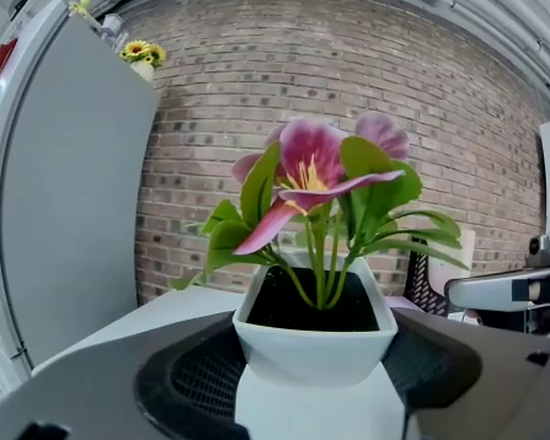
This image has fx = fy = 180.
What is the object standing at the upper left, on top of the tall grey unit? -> It is a small arrangement of yellow sunflowers in a pale container.
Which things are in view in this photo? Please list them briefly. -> Potted pink flower, sunflowers, brick wall, grey cabinet-like object, gripper, black perforated chair back.
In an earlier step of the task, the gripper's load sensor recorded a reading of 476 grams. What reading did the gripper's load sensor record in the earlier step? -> The load sensor recorded a reading of 476 grams.
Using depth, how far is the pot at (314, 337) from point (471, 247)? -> Approximately 610 millimeters.
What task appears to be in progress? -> The gripper appears to be grasping or positioning the object between its jaws.
